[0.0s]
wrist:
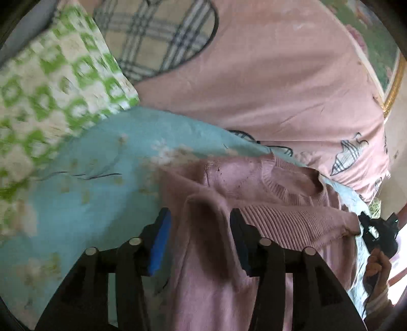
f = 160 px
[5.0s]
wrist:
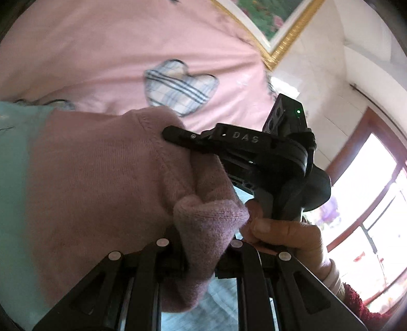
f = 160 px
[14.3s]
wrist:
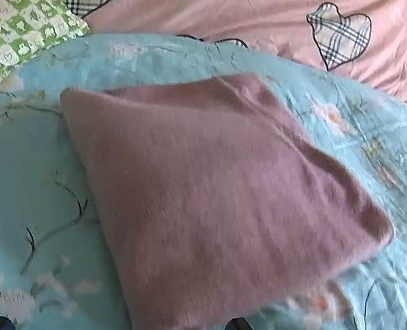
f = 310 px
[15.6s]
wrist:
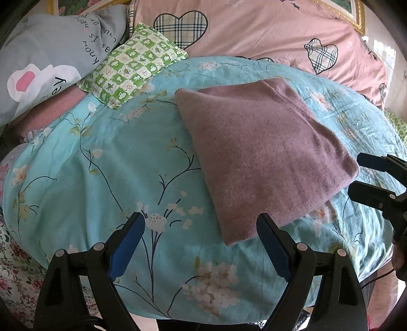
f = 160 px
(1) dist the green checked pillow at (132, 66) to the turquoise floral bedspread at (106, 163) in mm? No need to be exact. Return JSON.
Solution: {"answer_mm": 355}
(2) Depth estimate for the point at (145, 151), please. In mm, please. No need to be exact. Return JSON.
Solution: {"answer_mm": 244}
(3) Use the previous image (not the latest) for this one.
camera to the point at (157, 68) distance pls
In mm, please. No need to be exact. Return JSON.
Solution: {"answer_mm": 513}
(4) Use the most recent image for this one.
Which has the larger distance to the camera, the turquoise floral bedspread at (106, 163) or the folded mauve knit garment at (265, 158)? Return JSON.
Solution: {"answer": "turquoise floral bedspread"}
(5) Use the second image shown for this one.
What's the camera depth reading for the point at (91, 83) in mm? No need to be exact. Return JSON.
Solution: {"answer_mm": 209}
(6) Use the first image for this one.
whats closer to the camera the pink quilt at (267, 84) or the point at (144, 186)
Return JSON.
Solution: {"answer": "point at (144, 186)"}
